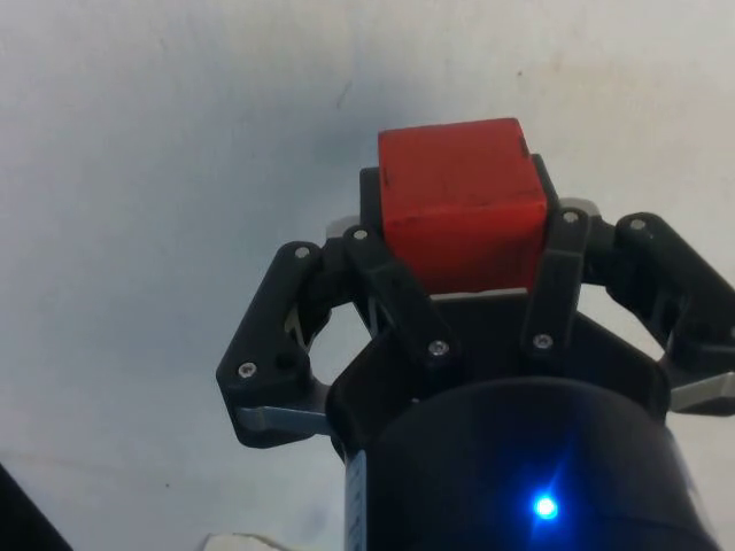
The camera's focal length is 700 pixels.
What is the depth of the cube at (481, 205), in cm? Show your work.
Actual size ≈ 4.2 cm
Edges: (381, 210), (548, 203)
Size in pixels = sqrt((548 - 381)^2 + (210 - 203)^2) = 167 px
Depth = focal length * actual size / size in pixels = 700 * 4.2 / 167 = 17.6 cm
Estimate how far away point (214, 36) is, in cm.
30.9
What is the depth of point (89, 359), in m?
0.46
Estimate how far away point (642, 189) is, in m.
0.38
